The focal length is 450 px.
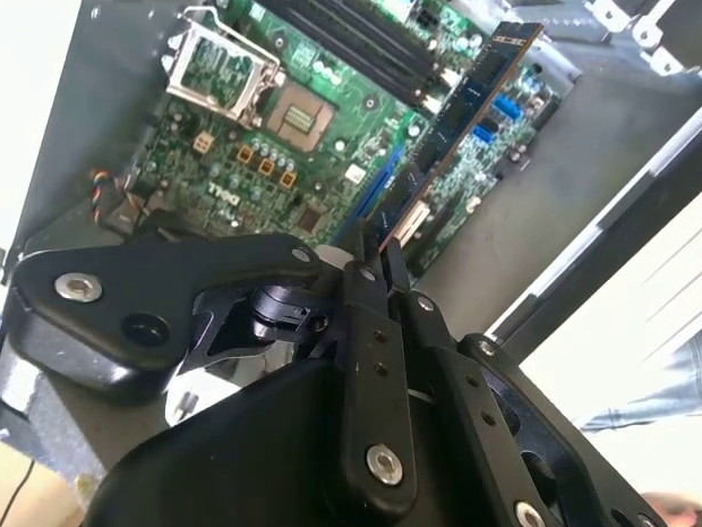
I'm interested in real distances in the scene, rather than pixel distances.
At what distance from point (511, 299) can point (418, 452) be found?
0.219m

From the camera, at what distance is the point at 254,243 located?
10.8 centimetres

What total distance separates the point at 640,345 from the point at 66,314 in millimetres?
546

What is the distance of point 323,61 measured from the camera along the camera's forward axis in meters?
0.312

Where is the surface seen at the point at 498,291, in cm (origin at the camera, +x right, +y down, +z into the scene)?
(9.7, 1.8, 29.2)

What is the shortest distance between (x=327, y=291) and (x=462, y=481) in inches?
2.34

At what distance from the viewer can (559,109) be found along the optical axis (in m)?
0.326

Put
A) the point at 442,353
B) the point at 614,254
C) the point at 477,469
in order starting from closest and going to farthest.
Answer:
the point at 477,469, the point at 442,353, the point at 614,254

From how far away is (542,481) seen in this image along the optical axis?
8.9 centimetres

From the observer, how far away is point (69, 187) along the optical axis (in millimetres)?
254

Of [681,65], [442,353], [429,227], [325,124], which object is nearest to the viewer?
[442,353]

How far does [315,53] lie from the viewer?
0.310 metres

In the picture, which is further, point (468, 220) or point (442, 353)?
point (468, 220)

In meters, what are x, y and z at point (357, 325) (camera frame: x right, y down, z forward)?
(0.001, 0.013, 0.093)

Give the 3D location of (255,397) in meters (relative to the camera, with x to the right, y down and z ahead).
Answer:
(-0.016, 0.022, 0.073)

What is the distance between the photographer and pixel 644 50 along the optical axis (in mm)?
188

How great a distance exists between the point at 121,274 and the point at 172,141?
292 mm

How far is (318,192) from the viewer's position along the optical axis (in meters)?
0.359

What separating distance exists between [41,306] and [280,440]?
0.131 feet

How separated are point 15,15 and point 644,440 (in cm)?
108.6

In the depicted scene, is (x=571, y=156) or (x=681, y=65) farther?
(x=571, y=156)

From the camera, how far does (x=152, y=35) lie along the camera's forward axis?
0.254 meters
